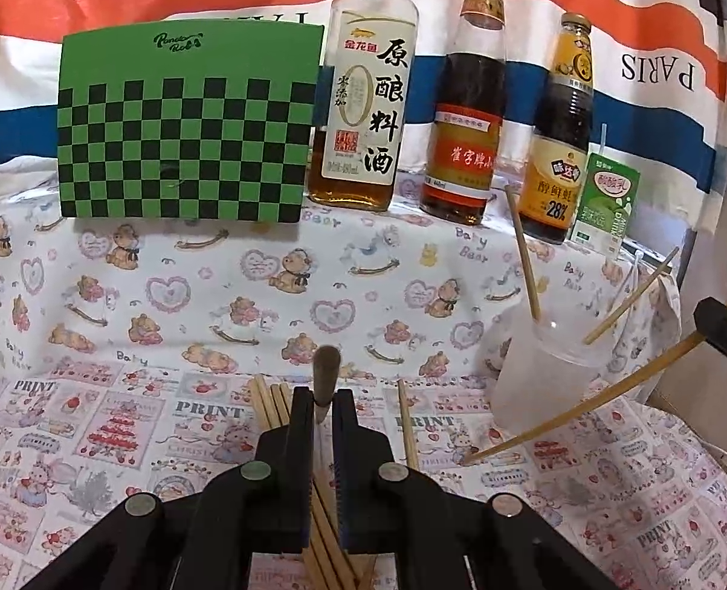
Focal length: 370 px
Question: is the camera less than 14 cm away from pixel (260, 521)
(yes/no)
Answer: yes

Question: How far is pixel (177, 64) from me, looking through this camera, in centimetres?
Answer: 16.8 cm from the camera.

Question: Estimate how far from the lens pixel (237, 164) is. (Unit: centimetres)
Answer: About 20.8 cm.

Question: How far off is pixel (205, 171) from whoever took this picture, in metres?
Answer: Estimated at 0.205 m.

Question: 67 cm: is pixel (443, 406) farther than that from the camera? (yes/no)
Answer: no

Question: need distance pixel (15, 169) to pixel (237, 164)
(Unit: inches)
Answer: About 9.4 in, straight-line.

